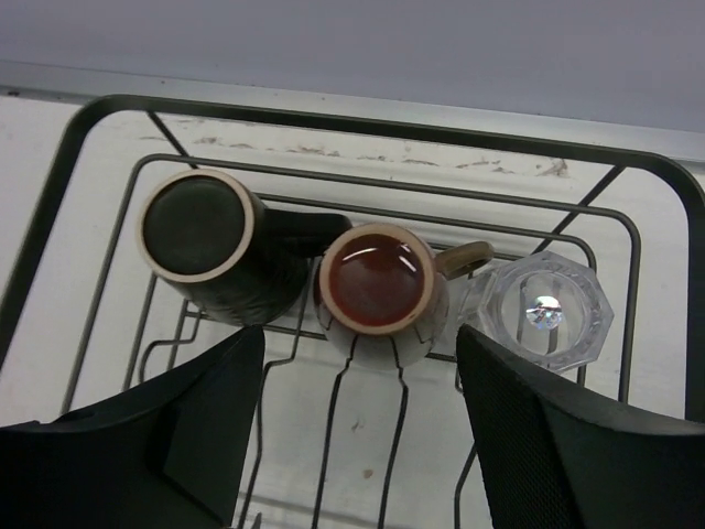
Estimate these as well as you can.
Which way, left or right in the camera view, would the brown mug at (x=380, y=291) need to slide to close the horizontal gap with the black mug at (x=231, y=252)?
left

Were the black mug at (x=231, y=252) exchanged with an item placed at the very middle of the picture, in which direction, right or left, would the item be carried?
left

